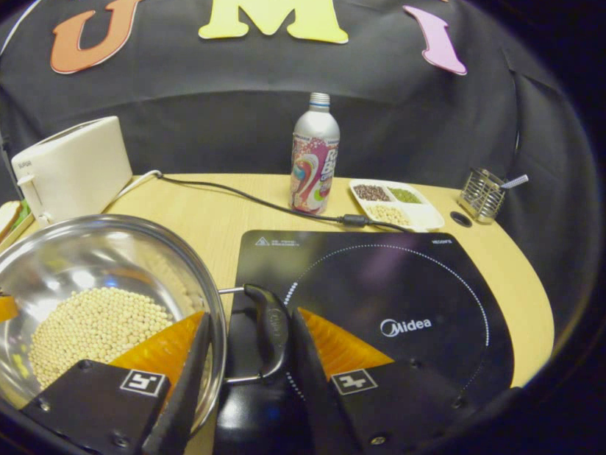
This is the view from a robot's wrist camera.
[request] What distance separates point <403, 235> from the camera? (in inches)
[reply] Roughly 10.4 in
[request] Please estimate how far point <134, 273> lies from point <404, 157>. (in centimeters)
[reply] Roughly 68.4 cm
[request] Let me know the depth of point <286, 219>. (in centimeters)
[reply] Roughly 35.2 cm
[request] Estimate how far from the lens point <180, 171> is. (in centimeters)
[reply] Roughly 53.8 cm
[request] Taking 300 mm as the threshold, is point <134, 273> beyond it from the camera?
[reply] No
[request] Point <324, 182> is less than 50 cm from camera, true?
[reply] Yes
